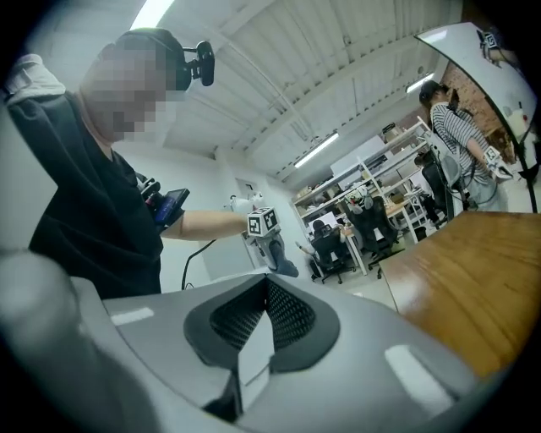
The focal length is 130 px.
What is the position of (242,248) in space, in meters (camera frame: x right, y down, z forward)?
(-0.188, 0.242, 0.849)

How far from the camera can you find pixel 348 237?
1.726 meters

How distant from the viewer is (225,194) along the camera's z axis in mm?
1732

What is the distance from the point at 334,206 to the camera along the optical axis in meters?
2.850

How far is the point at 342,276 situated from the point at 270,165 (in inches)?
111.27

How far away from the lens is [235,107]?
1.398m

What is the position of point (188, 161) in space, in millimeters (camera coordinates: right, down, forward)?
(-1097, -696, 1489)

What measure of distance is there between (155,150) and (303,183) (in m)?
3.549

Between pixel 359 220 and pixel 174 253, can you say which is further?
pixel 359 220

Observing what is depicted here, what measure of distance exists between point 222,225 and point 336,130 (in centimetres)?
342.1

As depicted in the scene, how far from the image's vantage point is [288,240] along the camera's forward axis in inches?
93.12

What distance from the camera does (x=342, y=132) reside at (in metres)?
2.497

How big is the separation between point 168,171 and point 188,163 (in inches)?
13.19

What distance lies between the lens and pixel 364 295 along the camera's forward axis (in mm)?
1182

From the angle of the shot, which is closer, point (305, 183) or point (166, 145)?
point (166, 145)

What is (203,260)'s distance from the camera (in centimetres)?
110.6

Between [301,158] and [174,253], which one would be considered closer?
[174,253]
